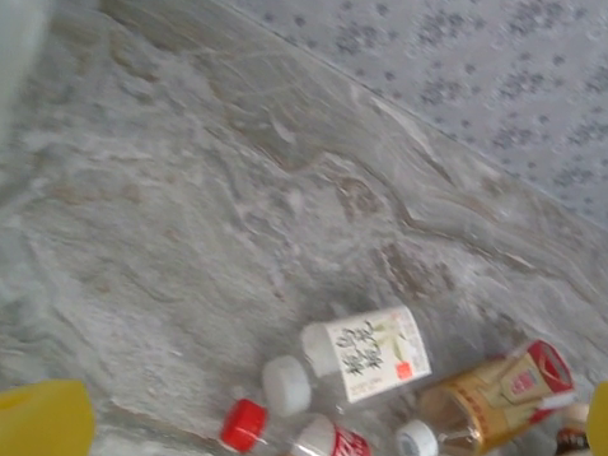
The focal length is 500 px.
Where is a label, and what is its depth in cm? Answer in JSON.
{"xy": [380, 353], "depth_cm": 37.9}
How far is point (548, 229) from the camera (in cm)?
64.1
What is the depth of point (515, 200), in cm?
62.5
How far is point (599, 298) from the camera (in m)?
0.646
